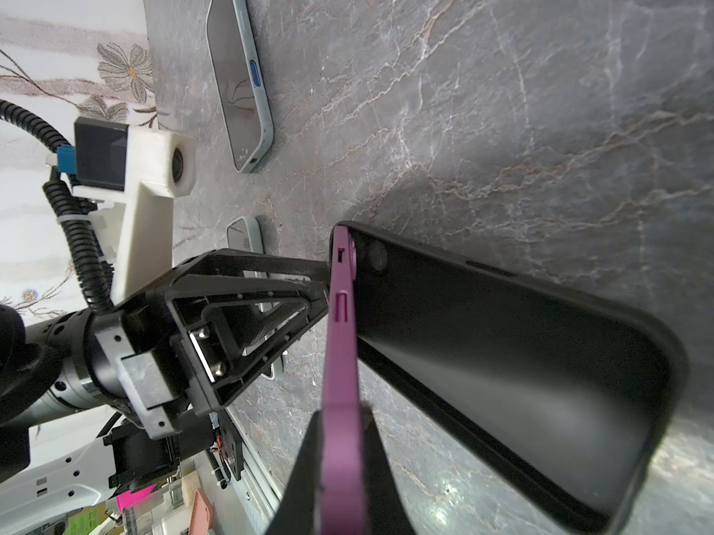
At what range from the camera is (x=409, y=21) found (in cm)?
13.4

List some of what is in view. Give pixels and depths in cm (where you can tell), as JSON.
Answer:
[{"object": "purple-edged dark-screen phone", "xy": [342, 352]}, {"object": "matte black phone case", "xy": [504, 370], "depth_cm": 12.2}]

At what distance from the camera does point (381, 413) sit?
0.190 meters

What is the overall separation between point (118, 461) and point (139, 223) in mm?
391

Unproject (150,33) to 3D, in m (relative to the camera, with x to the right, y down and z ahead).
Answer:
(-0.388, -0.412, 0.532)

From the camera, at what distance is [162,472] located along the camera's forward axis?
414 millimetres

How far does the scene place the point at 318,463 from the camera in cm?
6.8

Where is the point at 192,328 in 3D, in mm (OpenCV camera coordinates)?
(-82, 28, 147)

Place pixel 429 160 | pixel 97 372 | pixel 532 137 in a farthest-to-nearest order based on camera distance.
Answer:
1. pixel 97 372
2. pixel 429 160
3. pixel 532 137

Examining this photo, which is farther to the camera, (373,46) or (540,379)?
(373,46)

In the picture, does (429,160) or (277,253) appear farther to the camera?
(277,253)

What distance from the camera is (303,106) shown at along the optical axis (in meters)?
0.204

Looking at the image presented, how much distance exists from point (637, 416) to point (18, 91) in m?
0.843

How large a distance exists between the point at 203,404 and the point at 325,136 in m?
0.162

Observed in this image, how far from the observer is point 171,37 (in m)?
0.428

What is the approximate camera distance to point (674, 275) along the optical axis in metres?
0.088

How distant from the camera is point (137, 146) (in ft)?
0.459

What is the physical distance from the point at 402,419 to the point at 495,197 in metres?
0.124
